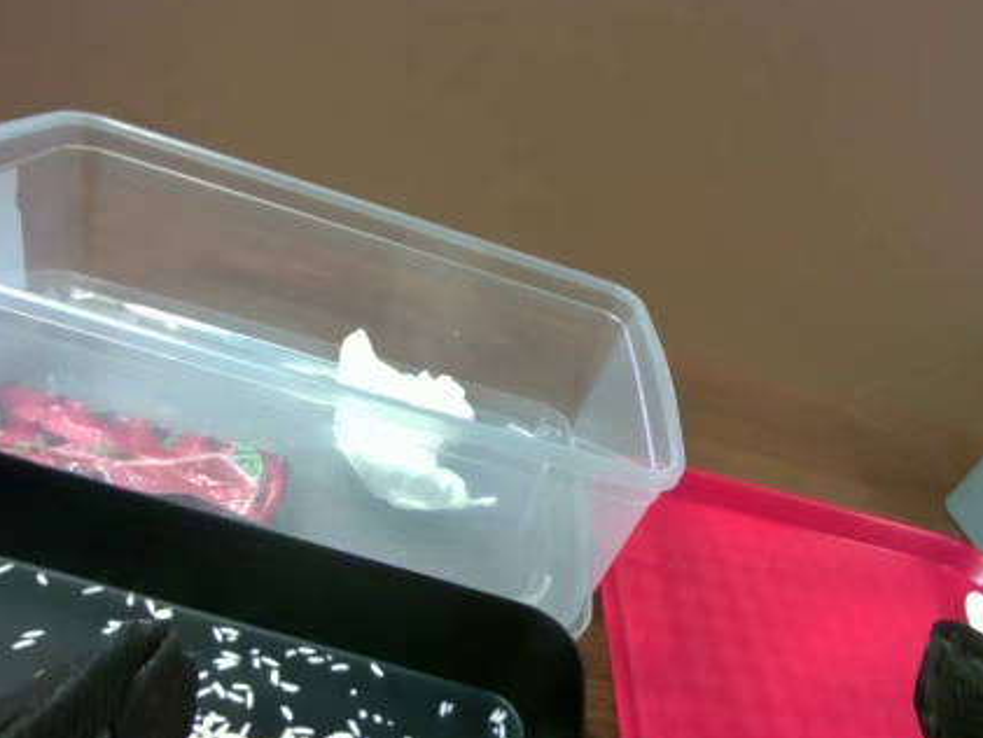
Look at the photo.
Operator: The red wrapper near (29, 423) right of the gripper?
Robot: no
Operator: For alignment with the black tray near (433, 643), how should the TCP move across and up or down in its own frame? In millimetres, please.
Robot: left 47 millimetres / down 139 millimetres
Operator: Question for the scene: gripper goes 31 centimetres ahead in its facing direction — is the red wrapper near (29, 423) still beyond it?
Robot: no
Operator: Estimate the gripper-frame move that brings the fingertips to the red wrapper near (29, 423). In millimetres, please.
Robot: left 207 millimetres / down 68 millimetres / forward 187 millimetres
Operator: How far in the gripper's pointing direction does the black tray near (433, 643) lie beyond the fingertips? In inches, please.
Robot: 5.7 inches
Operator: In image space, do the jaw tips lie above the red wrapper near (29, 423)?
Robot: no
